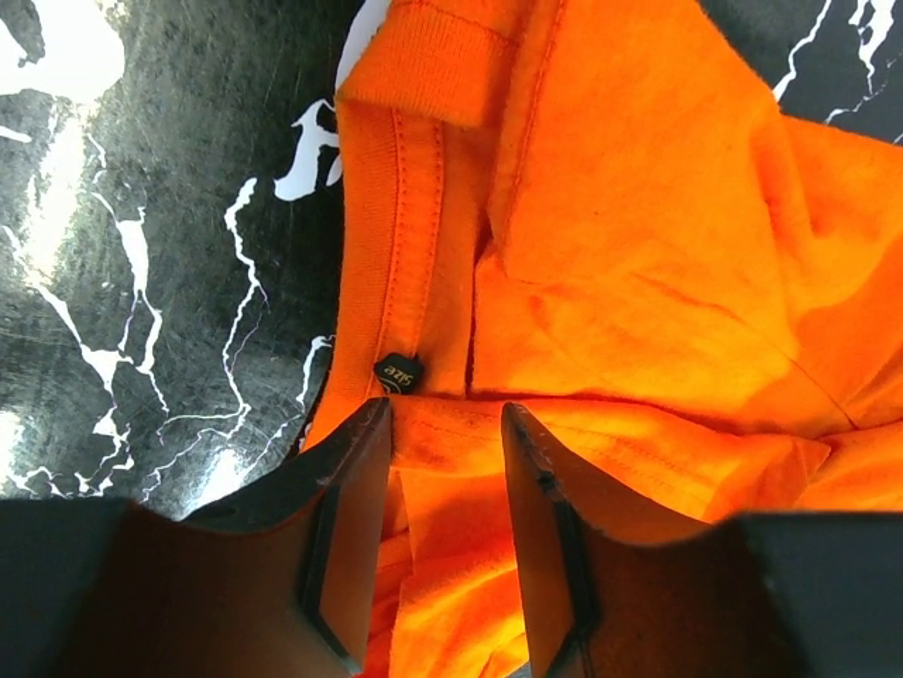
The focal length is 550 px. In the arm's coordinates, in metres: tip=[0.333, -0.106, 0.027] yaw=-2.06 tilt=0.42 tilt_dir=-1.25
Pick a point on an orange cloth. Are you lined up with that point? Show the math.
Orange cloth: at (597, 229)
Going straight down, the gripper lands at: (442, 407)
Offset right in the image ≈ 0.030 m
Offset up in the image ≈ 0.054 m
Image right, in the arm's axes = (cos(yaw), sin(yaw)) = (cos(-2.06), sin(-2.06)) = (-0.470, -0.883)
Image up, in the arm's axes = (-sin(yaw), cos(yaw)) = (0.883, -0.470)
Move = offset right * image right + offset up * image up = 0.030 * (-0.470, -0.883) + 0.054 * (0.883, -0.470) = (0.034, -0.052) m
Goal = tip + move = (0.333, -0.106) + (0.034, -0.052) = (0.367, -0.158) m
Length of the move = sqrt(0.034^2 + (-0.052)^2) = 0.062 m
Lined up (within 0.02 m)? 0.062 >= 0.02, so no
